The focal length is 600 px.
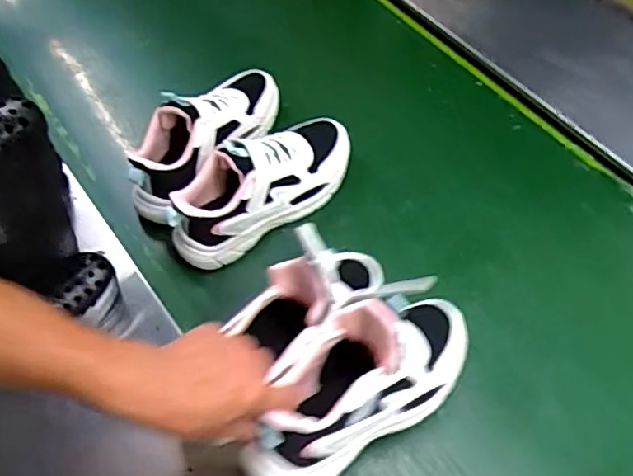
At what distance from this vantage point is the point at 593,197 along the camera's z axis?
78.2cm

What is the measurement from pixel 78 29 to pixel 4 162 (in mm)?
1194

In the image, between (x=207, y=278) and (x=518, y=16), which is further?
(x=518, y=16)

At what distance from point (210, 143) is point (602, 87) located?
0.555 meters

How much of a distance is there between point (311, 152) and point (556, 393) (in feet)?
1.318

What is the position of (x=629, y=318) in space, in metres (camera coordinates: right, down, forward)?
(0.363, 0.093, 0.717)

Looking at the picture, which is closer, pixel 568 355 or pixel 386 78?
pixel 568 355

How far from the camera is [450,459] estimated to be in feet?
2.087

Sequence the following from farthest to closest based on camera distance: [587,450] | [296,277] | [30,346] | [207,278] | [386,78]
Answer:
1. [386,78]
2. [207,278]
3. [587,450]
4. [296,277]
5. [30,346]

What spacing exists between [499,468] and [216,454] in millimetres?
327

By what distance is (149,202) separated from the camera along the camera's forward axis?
743 mm

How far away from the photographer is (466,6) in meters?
1.031

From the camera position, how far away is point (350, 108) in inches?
57.40

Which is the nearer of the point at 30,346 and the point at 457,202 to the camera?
the point at 30,346

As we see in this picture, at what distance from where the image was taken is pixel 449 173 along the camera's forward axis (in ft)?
2.595

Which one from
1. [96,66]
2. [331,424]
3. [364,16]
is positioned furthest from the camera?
[96,66]

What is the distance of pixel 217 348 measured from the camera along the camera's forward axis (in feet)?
1.558

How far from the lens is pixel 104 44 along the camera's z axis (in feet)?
5.081

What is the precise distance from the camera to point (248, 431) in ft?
1.605

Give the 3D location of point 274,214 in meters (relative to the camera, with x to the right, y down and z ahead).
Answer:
(-0.052, -0.029, 0.745)

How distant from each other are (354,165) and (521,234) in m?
0.225

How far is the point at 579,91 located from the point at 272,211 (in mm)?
480

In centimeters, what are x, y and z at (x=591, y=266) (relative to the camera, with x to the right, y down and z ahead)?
(33.1, 3.4, 74.3)
